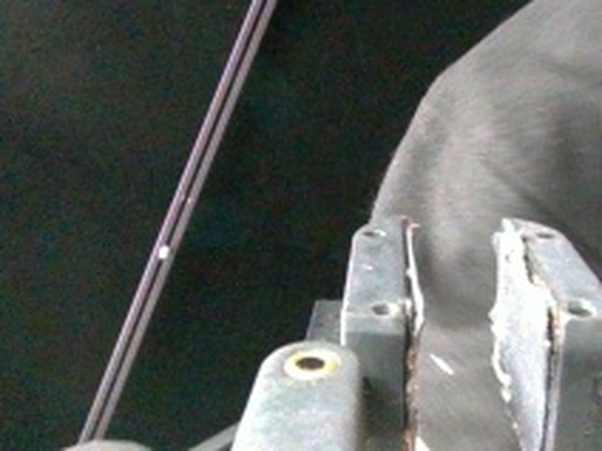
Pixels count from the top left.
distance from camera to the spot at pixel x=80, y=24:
1.183 m.
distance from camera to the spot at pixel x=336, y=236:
1.288 m.
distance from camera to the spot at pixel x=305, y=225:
1.278 m.
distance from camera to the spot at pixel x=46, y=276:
1.254 m.
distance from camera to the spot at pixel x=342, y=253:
1.293 m.
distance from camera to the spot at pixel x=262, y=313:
1.301 m.
